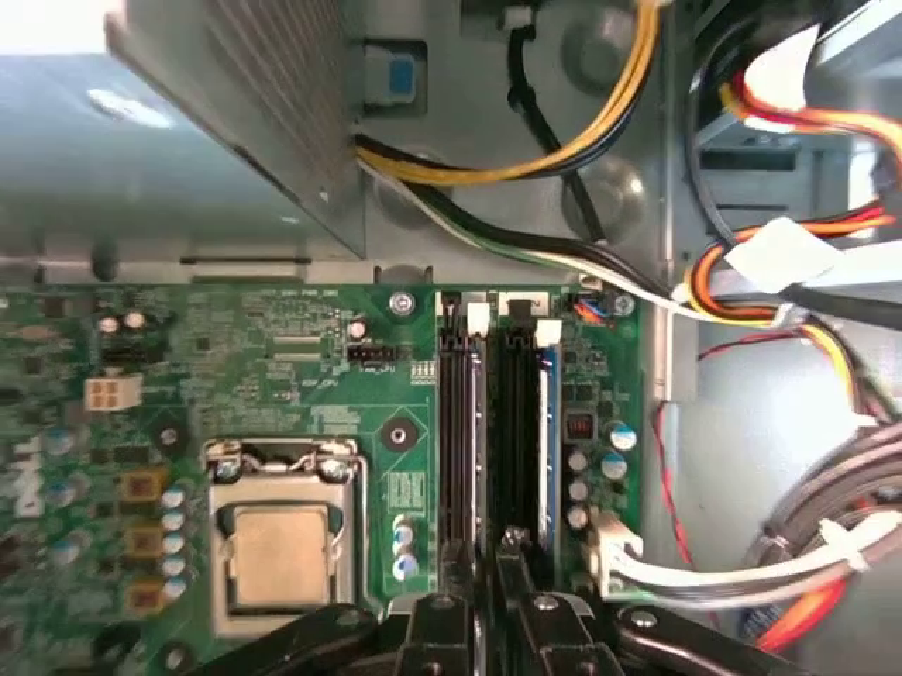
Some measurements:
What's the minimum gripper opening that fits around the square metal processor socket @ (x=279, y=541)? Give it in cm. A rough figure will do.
approx. 3 centimeters
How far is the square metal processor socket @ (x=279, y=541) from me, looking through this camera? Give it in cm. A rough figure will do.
approx. 18 centimeters
